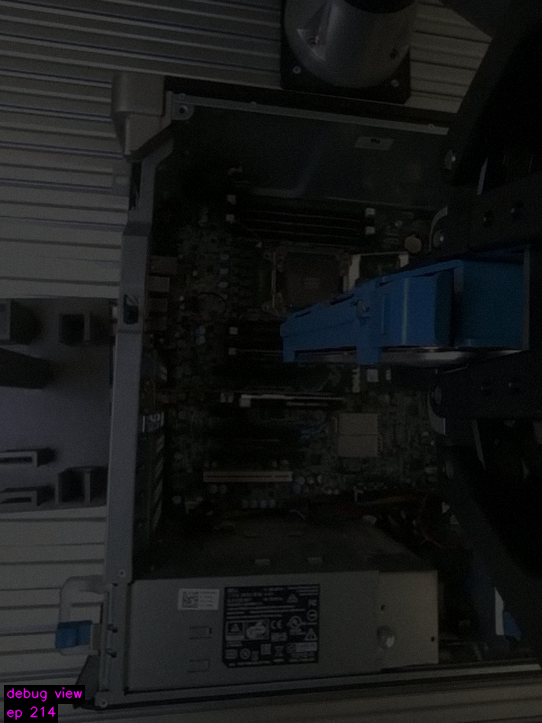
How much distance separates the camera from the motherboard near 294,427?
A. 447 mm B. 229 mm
A

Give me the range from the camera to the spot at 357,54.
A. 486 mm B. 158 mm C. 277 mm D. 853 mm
A

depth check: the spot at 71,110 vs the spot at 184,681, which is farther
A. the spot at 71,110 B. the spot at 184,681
A

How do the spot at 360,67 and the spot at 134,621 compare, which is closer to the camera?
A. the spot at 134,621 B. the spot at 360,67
A

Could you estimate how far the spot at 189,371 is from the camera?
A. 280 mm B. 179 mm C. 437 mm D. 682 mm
C

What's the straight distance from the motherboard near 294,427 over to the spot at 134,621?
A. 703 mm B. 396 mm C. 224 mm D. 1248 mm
C

